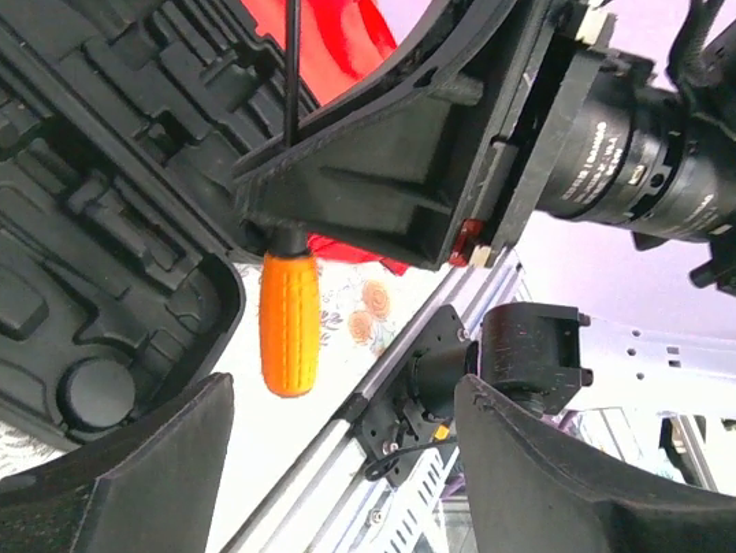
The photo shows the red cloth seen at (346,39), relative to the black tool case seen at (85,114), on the right.
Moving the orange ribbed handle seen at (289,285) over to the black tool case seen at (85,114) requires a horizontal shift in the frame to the left.
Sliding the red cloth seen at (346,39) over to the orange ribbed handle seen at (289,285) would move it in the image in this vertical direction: down.
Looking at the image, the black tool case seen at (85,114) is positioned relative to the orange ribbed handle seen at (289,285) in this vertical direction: up.
